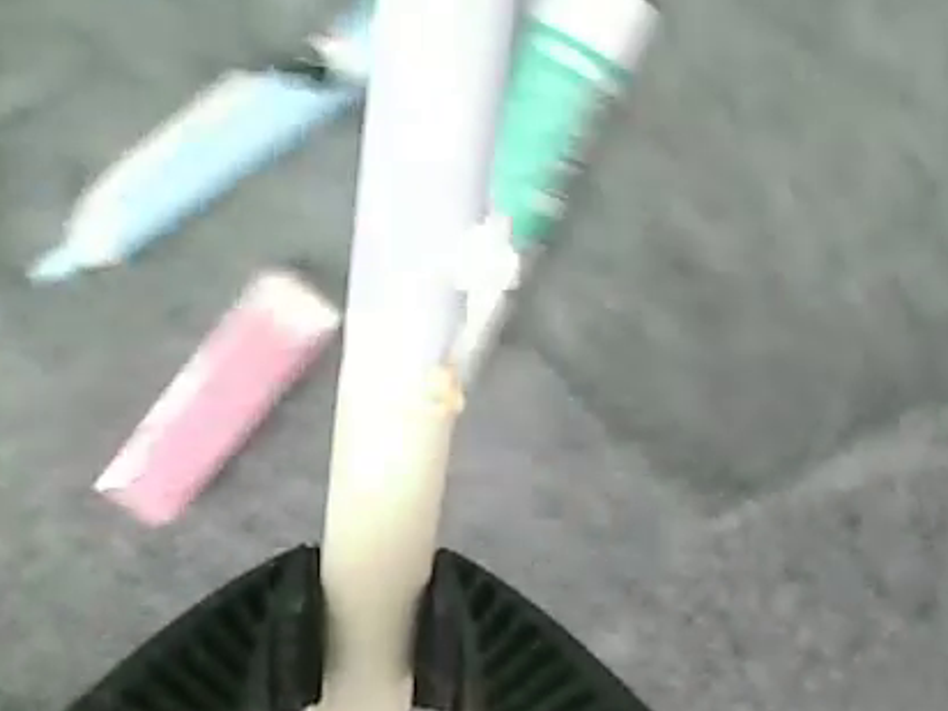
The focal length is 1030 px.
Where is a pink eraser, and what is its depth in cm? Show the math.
Location: (279, 320)
Edge pixels: (128, 513), (309, 286)
Size in the image = sqrt((309 - 128)**2 + (513 - 286)**2) = 290 px
True size ~ 6.0 cm
Depth = focal length * true size / size in the image = 1030 * 6.0 / 290 = 21.3 cm
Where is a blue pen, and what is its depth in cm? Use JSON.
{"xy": [240, 125], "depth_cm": 20.7}
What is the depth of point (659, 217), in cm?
21.9
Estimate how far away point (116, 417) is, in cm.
22.5
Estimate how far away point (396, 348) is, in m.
0.12
